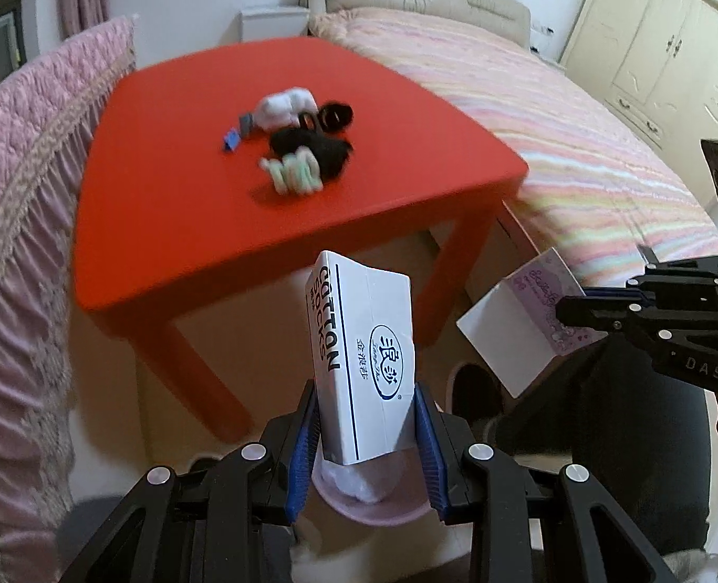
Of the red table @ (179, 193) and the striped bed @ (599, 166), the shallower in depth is the red table.
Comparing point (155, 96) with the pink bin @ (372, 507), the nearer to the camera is point (155, 96).
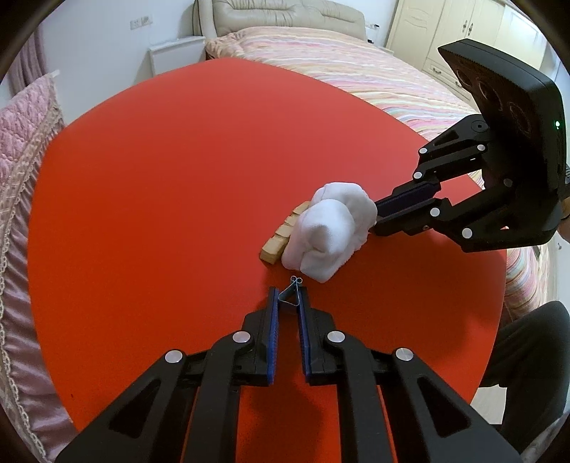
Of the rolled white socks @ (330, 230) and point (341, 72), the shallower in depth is the rolled white socks @ (330, 230).
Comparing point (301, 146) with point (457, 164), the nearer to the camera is point (457, 164).
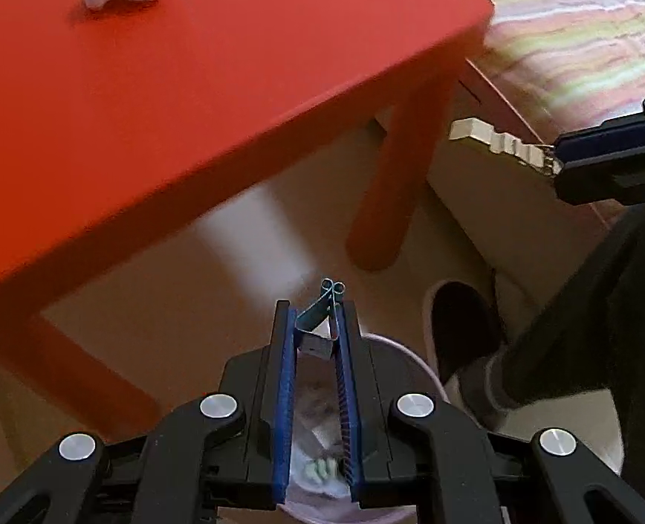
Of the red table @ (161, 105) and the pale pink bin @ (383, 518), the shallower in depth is the red table.
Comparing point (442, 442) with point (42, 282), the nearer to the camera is point (442, 442).
